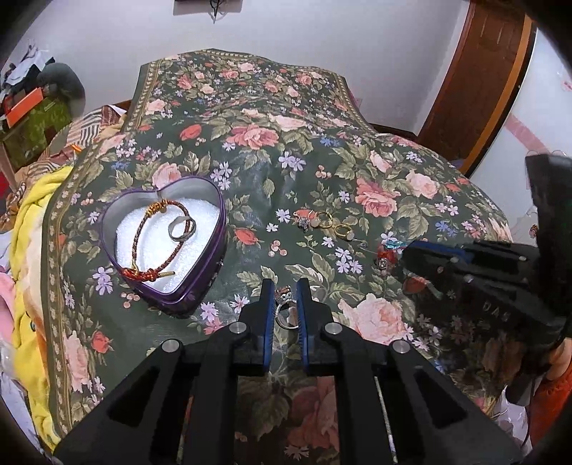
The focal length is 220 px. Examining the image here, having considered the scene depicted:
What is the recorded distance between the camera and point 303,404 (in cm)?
10.2

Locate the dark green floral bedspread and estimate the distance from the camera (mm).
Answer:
(250,118), 264 mm

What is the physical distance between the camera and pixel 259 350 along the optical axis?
68 mm

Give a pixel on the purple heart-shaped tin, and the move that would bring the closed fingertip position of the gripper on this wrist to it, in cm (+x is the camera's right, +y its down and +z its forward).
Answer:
(185, 296), offset (-6.1, 0.5, -1.3)

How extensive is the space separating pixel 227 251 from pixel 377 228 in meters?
0.149

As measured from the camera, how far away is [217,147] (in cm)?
21.6

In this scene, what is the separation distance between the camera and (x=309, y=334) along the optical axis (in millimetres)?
77

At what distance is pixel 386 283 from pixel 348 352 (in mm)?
131

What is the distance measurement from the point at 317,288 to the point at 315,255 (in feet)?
0.094

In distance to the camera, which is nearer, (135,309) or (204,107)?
(135,309)

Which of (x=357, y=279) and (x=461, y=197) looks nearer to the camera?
(x=357, y=279)

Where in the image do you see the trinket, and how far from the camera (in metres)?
(388, 252), 0.195 metres

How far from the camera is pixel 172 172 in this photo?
0.201 m

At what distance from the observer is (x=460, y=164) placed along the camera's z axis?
1.174 metres

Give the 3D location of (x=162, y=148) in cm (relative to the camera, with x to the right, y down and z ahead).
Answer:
(-14.7, -9.7, 21.8)

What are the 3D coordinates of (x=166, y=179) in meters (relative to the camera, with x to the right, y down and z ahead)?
(-0.125, -0.053, 0.198)

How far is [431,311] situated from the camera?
0.151 m

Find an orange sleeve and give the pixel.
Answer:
(551,404)

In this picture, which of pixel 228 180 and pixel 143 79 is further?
pixel 143 79

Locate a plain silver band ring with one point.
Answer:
(182,228)

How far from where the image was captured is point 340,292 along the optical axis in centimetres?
16.4

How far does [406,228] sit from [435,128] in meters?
2.128
